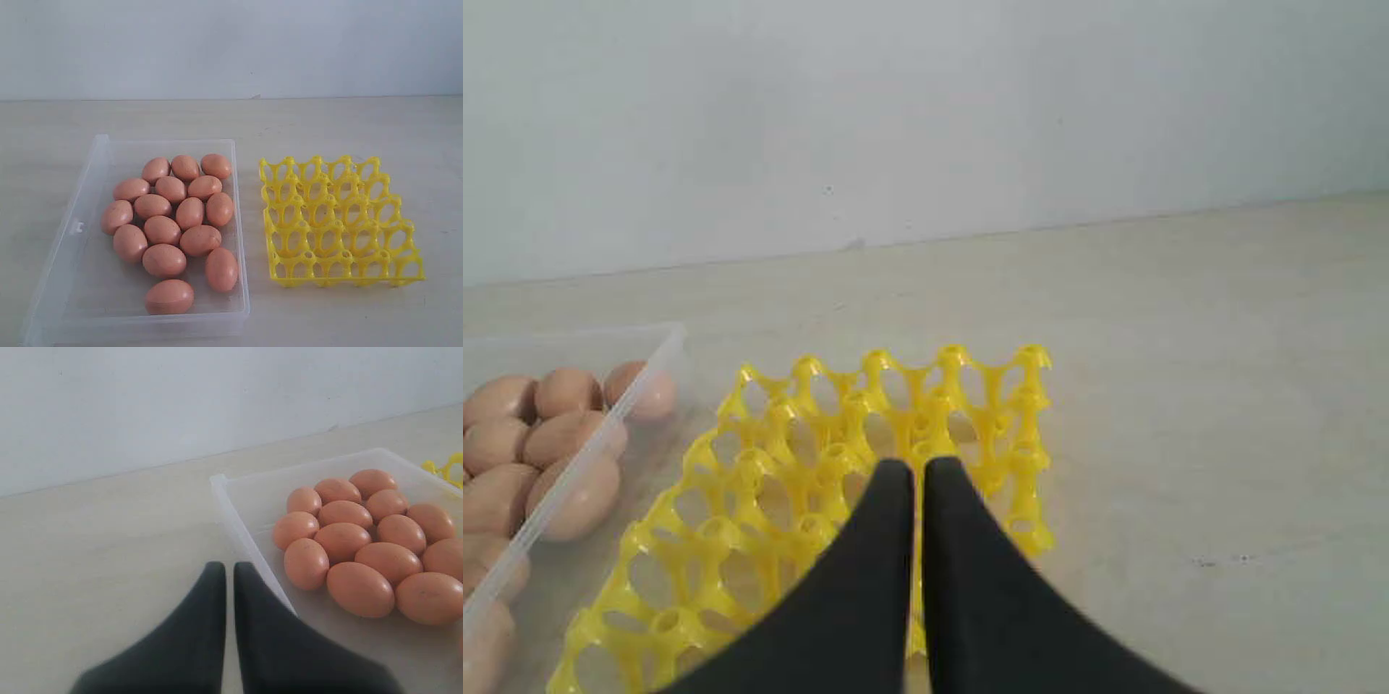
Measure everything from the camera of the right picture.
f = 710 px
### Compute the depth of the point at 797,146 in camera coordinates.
26.7 inches

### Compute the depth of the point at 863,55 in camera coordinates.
24.6 inches

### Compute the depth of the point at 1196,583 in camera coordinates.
12.6 inches

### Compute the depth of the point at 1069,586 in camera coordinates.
13.0 inches

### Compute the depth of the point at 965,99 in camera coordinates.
25.0 inches

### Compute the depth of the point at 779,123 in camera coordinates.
26.3 inches

